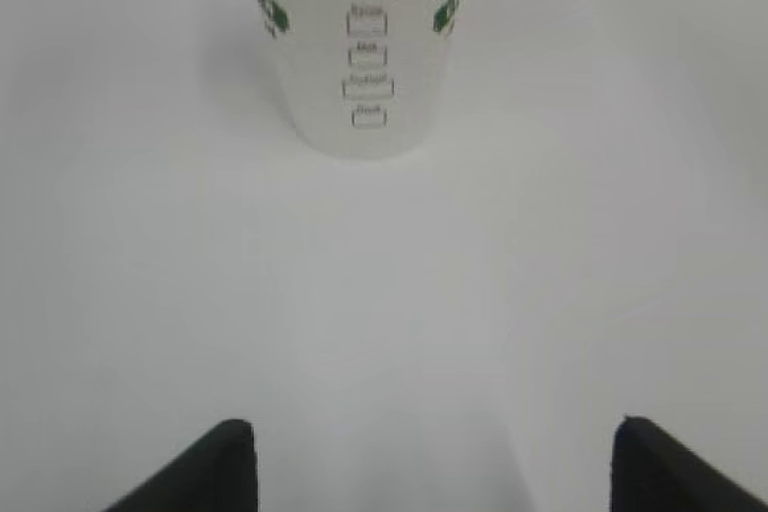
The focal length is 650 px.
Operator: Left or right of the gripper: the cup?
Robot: left
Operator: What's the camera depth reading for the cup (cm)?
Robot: around 21.1 centimetres
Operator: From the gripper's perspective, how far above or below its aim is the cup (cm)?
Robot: 6.7 centimetres up
